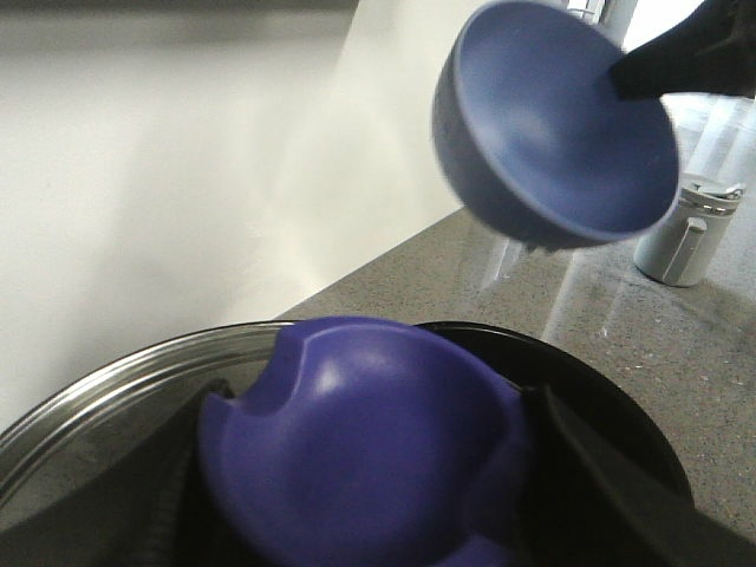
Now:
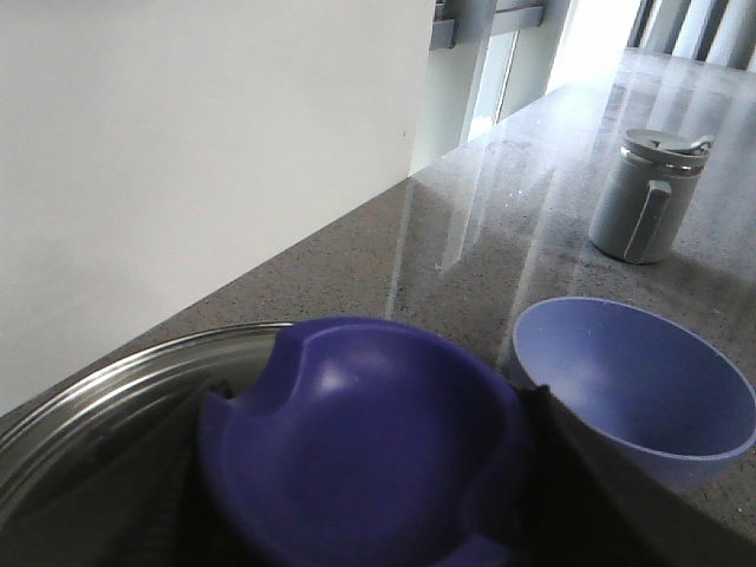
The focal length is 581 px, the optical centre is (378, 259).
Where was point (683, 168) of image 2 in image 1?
[718, 209]
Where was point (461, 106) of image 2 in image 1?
hidden
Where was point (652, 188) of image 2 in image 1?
[690, 224]
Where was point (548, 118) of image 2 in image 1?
hidden
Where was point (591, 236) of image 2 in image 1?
[635, 260]
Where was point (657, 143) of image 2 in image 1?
[698, 186]
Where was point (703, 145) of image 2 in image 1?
[736, 191]
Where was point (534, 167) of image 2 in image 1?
hidden
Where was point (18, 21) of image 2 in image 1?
[267, 95]
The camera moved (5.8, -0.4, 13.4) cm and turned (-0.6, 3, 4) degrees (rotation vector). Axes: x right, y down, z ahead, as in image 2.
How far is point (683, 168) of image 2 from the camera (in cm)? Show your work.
In image 1: (718, 209)
Lens distortion: small
Corrected for the turn = (718, 209) rotated by (0.6, -3, -4) degrees = (674, 182)
Parallax in y = 182 - 168 = 14 px
Pixels from centre = 182 - 259 = -77 px
Depth = (focal length * move down - pixels from centre * move ahead) / parallax = (581 * (-0.4) - (-77) * 13.4) / 14 = (-232.4 - (-1031.8)) / 14 = 799.4 / 14 = 57.1 cm
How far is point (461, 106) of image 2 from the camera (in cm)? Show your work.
In image 1: hidden, so can't triangulate
Depth by eye ≈ 158.4 cm
